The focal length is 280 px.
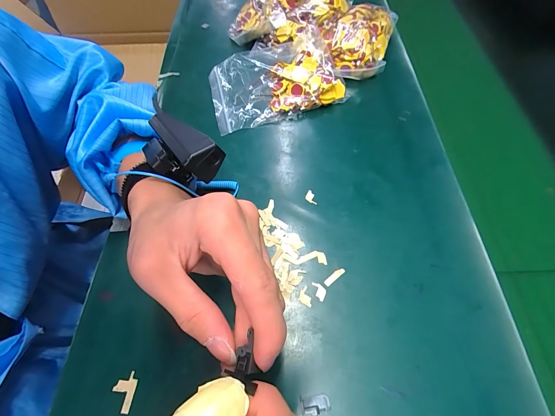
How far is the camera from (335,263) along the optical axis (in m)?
0.26

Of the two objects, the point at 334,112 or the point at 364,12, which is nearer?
the point at 334,112

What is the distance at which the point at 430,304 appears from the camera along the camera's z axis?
24.2cm

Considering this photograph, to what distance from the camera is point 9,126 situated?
0.22 metres

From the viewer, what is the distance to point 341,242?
273mm

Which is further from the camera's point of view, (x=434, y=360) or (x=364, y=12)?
(x=364, y=12)

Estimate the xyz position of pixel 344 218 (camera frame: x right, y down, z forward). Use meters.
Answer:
(0.067, 0.010, 0.286)

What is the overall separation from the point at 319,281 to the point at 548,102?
23.07 inches

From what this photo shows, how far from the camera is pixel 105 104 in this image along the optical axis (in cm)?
24.9

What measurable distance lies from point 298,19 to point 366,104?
6.25 inches

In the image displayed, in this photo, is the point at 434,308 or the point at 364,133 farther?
the point at 364,133

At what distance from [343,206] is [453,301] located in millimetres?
125

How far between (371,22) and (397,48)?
1.98 inches

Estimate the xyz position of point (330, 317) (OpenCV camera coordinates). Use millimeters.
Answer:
(45, 92, 241)

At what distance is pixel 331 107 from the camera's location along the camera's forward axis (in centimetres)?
36.8

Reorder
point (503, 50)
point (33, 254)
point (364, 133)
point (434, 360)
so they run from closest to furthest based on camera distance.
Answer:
point (434, 360), point (33, 254), point (364, 133), point (503, 50)

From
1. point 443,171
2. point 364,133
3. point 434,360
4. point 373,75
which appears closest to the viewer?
point 434,360

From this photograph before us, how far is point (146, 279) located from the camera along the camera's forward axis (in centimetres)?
15.1

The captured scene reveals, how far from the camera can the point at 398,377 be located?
0.22 m

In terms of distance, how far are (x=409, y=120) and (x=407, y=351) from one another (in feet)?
0.87

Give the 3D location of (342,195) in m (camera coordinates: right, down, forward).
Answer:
(0.069, -0.013, 0.300)

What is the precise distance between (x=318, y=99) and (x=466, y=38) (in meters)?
0.35

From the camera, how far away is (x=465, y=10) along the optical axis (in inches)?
23.09
